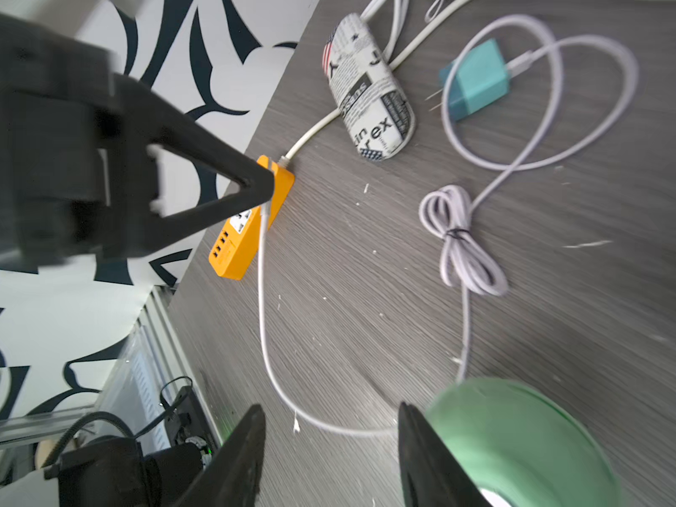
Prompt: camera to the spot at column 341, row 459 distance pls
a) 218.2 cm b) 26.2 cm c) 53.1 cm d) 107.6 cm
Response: b)

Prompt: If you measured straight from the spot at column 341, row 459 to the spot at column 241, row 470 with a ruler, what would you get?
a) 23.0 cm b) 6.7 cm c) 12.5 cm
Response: a)

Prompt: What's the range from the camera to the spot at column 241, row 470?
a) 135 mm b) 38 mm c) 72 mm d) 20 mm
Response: c)

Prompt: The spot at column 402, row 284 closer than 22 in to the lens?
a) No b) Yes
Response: b)

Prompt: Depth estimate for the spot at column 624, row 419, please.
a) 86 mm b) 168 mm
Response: b)

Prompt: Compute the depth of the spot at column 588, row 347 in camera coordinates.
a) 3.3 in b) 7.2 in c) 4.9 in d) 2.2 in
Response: b)

